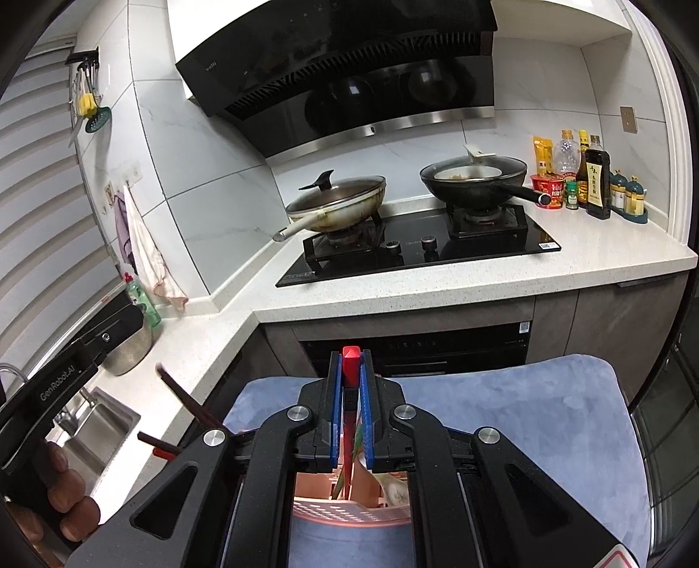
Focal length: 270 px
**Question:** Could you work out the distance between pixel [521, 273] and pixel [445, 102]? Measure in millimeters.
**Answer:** 622

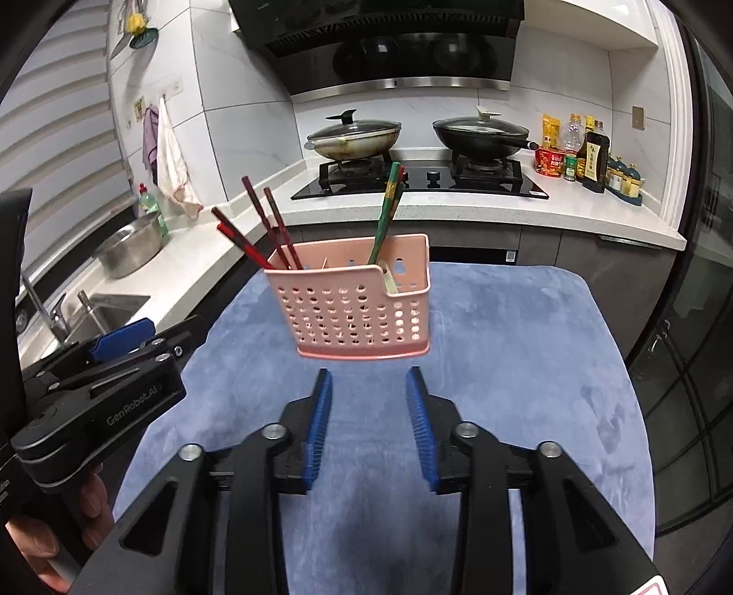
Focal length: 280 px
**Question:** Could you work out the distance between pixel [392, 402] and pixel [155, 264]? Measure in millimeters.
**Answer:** 719

